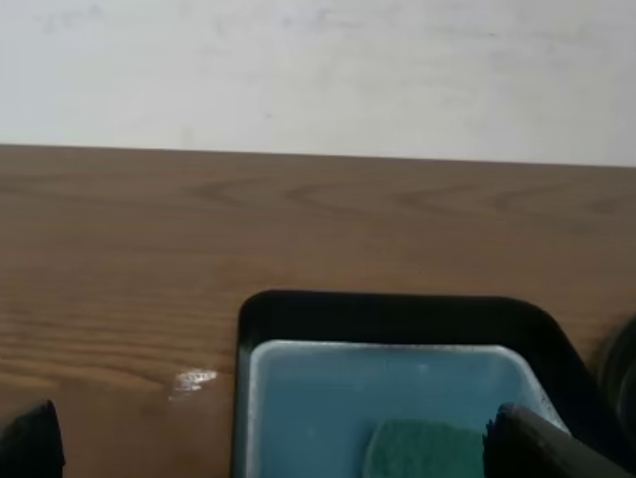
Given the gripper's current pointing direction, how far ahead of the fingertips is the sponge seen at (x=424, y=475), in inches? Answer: 4.0
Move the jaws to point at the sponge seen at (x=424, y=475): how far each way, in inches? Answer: right 2.7 / down 5.2
